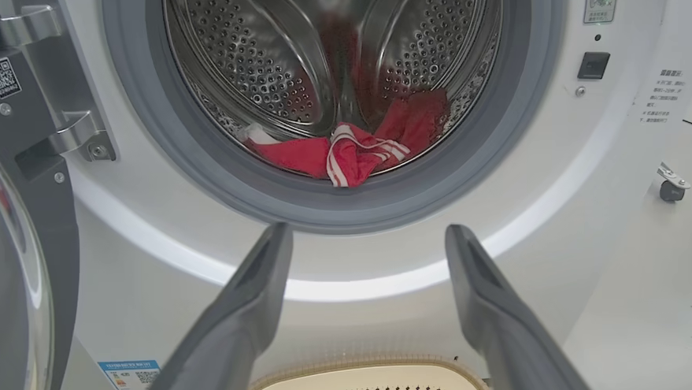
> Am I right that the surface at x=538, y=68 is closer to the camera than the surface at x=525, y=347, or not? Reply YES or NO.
NO
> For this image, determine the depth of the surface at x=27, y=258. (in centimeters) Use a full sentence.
From the viewpoint of this photo, the surface at x=27, y=258 is 16.1 centimetres away.
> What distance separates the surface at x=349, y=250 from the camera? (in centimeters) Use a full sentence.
From the viewpoint of this photo, the surface at x=349, y=250 is 37.7 centimetres away.
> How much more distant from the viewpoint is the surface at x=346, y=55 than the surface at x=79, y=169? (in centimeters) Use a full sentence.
Measured from the camera, the surface at x=346, y=55 sits behind the surface at x=79, y=169 by 29.4 centimetres.
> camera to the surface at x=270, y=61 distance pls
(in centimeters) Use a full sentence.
Seen from the camera, the surface at x=270, y=61 lies at a depth of 63.3 centimetres.
